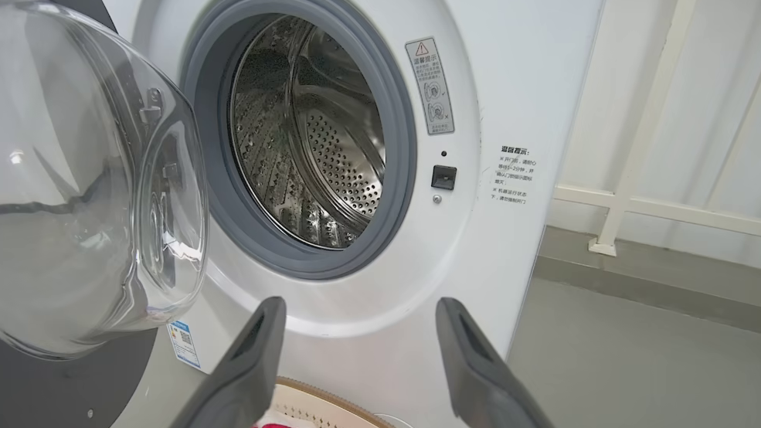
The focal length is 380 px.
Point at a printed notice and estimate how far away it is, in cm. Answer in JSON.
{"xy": [512, 184], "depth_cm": 31.8}
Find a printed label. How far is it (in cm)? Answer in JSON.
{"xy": [422, 52], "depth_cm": 32.7}
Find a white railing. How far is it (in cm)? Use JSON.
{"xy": [618, 199], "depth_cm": 94.4}
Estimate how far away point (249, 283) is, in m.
0.567
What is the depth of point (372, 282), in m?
0.457
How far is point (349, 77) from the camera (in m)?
0.672
